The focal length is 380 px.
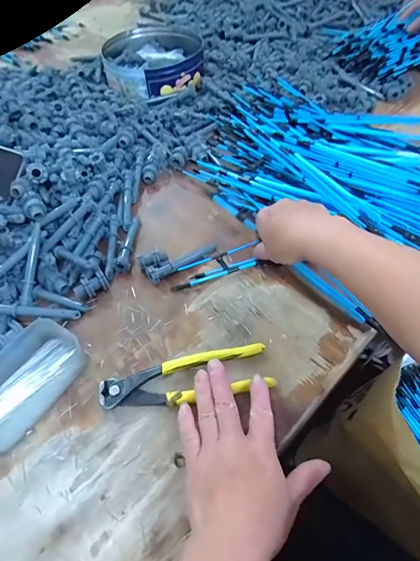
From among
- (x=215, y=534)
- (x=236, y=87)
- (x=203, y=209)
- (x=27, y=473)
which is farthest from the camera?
(x=236, y=87)

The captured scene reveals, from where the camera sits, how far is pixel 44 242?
0.466 m

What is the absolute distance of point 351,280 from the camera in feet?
1.066

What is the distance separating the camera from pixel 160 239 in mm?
505

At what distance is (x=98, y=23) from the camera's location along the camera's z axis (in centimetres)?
102.6

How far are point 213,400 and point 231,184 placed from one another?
31.3cm

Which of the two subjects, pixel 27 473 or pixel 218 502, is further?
pixel 27 473

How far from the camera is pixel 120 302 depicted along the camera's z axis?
1.447ft

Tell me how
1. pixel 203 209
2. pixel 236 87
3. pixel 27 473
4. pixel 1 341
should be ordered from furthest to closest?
1. pixel 236 87
2. pixel 203 209
3. pixel 1 341
4. pixel 27 473

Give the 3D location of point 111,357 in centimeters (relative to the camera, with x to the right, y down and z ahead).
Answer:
(-10.3, 8.0, 39.7)

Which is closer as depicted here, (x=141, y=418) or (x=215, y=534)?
(x=215, y=534)

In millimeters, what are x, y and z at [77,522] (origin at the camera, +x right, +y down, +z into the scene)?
(-109, 198, 311)

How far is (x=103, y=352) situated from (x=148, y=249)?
0.151 metres

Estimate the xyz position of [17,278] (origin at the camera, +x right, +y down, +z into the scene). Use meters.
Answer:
(-0.221, -0.003, 0.435)

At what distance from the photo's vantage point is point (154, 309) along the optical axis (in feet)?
1.419

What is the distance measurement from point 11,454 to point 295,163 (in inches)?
17.51

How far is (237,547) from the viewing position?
9.88 inches

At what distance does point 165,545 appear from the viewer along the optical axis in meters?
0.297

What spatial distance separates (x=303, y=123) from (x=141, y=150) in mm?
258

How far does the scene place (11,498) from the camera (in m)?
0.320

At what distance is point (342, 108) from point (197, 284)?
444 millimetres

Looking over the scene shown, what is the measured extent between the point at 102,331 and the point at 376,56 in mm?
697

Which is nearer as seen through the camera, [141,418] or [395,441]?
[141,418]
